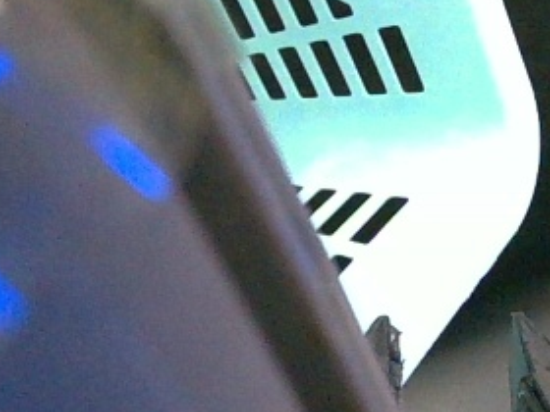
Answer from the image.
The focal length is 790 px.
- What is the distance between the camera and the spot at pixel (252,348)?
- From the viewpoint of this photo, the spot at pixel (252,348) is 10.4 centimetres away.
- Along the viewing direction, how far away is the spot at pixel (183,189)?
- The distance from the camera to the spot at pixel (183,189) is 12.6 centimetres.
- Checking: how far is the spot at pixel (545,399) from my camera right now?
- From where the picture was taken, the spot at pixel (545,399) is about 7.9 centimetres away.
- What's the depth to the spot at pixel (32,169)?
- Judging by eye, the spot at pixel (32,169) is 9.9 centimetres from the camera.
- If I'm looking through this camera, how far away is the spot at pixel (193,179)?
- Along the camera's viewing axis, the spot at pixel (193,179) is 13.0 centimetres out.
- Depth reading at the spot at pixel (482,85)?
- Measured from the camera, the spot at pixel (482,85) is 25.2 centimetres away.
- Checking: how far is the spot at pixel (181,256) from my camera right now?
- The estimated depth of the spot at pixel (181,256) from the camera is 11.3 centimetres.
